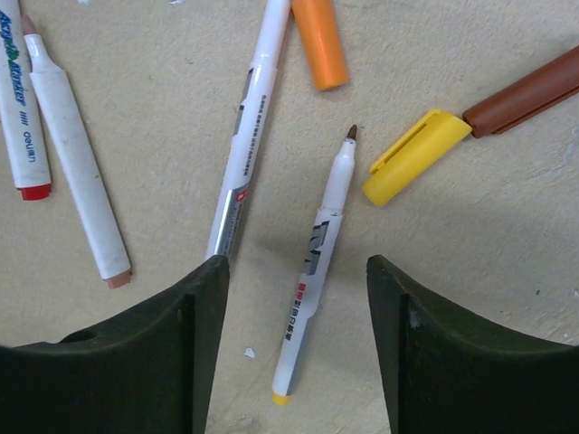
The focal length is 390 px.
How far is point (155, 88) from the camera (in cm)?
15.1
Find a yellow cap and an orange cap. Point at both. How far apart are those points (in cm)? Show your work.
Yellow cap: pixel (439, 131), depth ≈ 13.3 cm
Orange cap: pixel (318, 49), depth ≈ 13.0 cm
Offset across the image ≈ 4.9 cm
Depth offset = 13.3 − 13.0 = 0.3 cm
Distance = √(offset across the image² + depth offset²) = √(4.9² + 0.3²) = 4.9 cm
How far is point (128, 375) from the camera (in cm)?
6.3
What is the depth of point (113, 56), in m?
0.148
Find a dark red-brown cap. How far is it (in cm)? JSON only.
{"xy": [558, 80], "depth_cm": 12.3}
